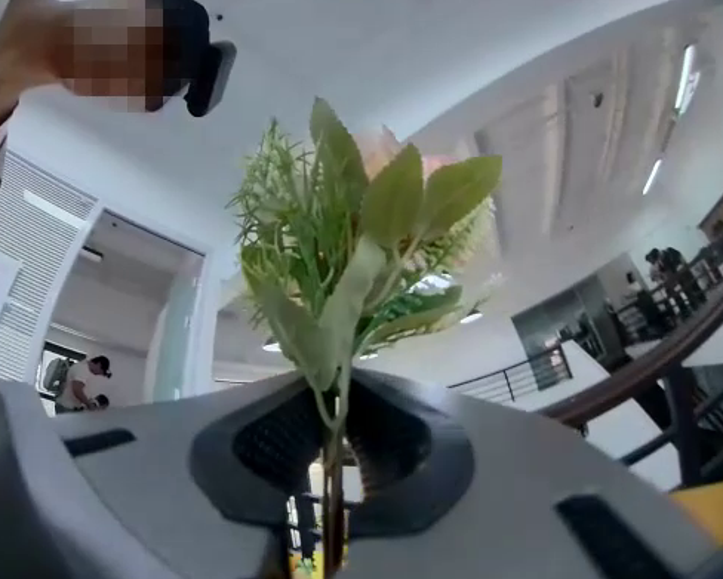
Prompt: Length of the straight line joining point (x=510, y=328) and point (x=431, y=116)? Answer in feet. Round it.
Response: 17

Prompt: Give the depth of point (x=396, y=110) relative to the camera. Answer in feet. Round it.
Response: 3

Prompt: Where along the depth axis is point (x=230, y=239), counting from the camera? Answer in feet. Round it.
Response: 6

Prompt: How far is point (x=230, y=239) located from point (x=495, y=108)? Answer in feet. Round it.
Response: 7

